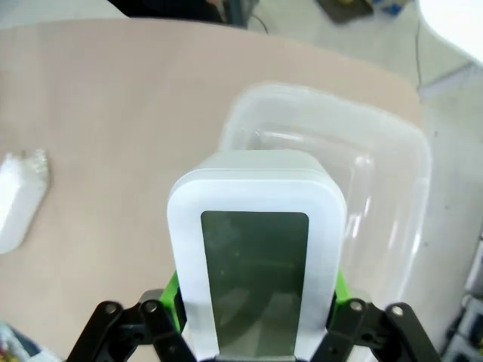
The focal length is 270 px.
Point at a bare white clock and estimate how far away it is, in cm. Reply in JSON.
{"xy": [255, 250], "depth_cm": 9.4}
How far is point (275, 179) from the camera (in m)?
0.09
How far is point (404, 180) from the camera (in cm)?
27.5
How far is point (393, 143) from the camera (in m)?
0.28
